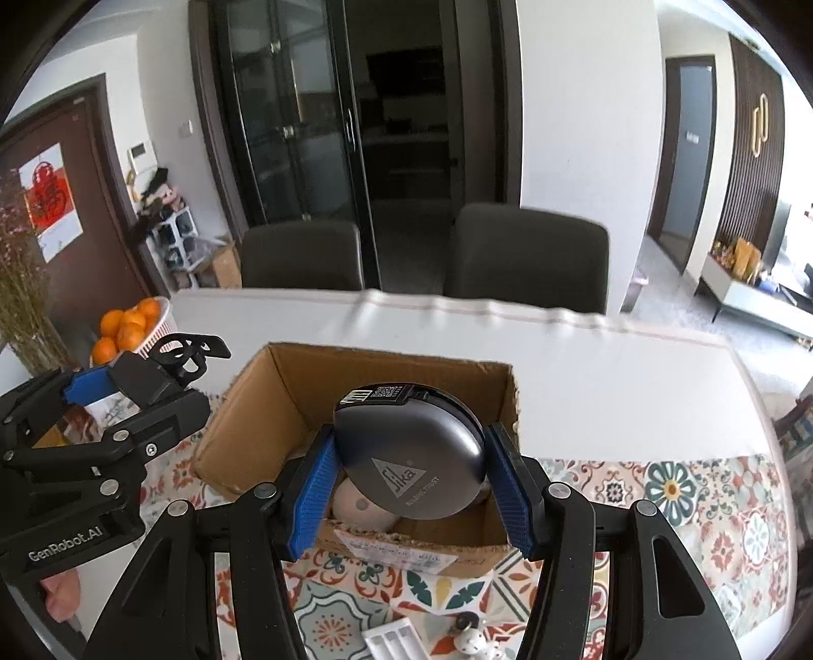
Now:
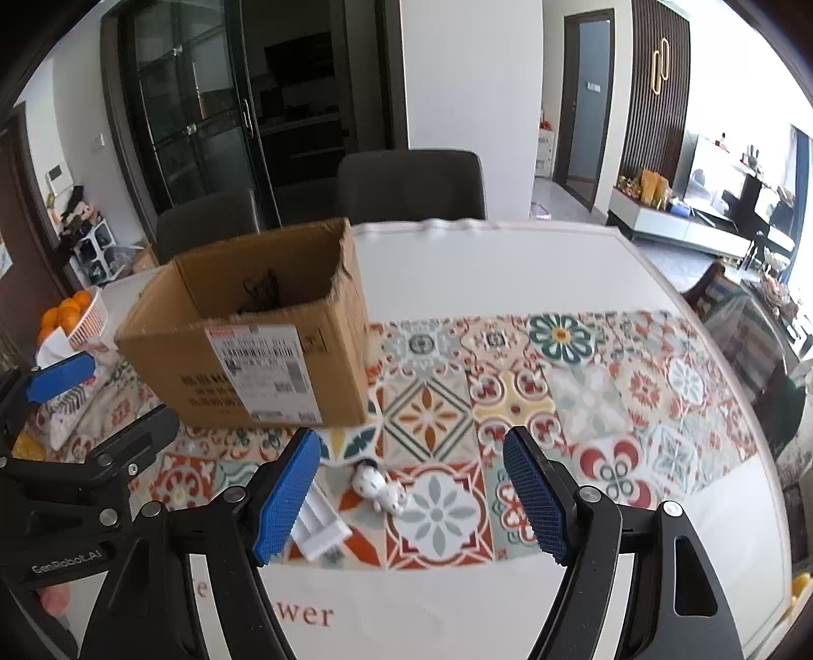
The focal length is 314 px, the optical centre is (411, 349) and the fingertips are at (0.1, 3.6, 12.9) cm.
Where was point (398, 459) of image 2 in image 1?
[499, 615]
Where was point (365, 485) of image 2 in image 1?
[468, 647]
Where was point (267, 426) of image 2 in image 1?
[367, 560]
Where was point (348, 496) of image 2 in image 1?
[443, 643]
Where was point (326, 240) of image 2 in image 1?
[480, 379]
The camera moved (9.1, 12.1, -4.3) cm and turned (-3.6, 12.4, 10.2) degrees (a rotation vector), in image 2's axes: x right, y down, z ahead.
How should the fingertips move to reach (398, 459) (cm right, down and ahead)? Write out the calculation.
Match in image 1: (499, 615)
Lens distortion: too large to triangulate
Depth by eye: about 28.6 cm
Right of the camera: about -1.2 cm
Down from the camera: about 10.4 cm
From the fingertips = (right, down, depth) - fingertips = (-1.2, 10.4, 28.6) - (0.1, 3.6, 12.9) = (-1.3, 6.8, 15.7) cm
Between the fingers? no
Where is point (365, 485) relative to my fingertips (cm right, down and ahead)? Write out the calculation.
Match in image 1: (468, 647)
Lens distortion: too large to triangulate
Depth by eye: about 24.2 cm
Right of the camera: about -3.8 cm
Down from the camera: about 11.3 cm
From the fingertips = (right, down, depth) - fingertips = (-3.8, 11.3, 24.2) - (0.1, 3.6, 12.9) = (-3.9, 7.7, 11.3) cm
Between the fingers? no
